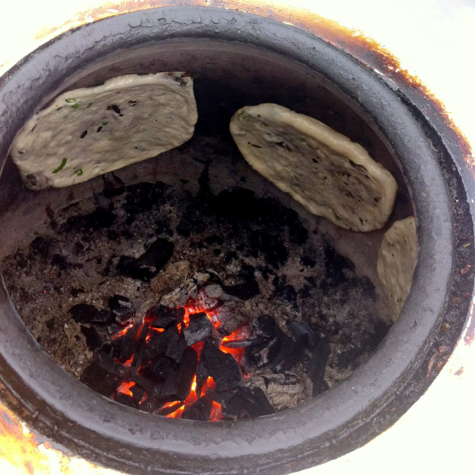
Q1. What's the camera's distance to the charcoal piece at (142,262)?
A1. 0.870 m

Q2. Check which of the spot at (415,0) and the spot at (259,205) is farther from the camera.
A2. the spot at (259,205)

Q3. does the camera sit more than 0.3 m from the flatbread at (105,129)
(Y/N)
A3. Y

Q4. How far away from the viewer does the spot at (376,363) sit?
A4. 0.568 m

Q5. Give the 3D distance separating the flatbread at (105,129) and the charcoal piece at (142,262).
A5. 0.214 m

Q6. 0.6 m — is the spot at (210,296) closer than that to the camera? (Y/N)
A6. N

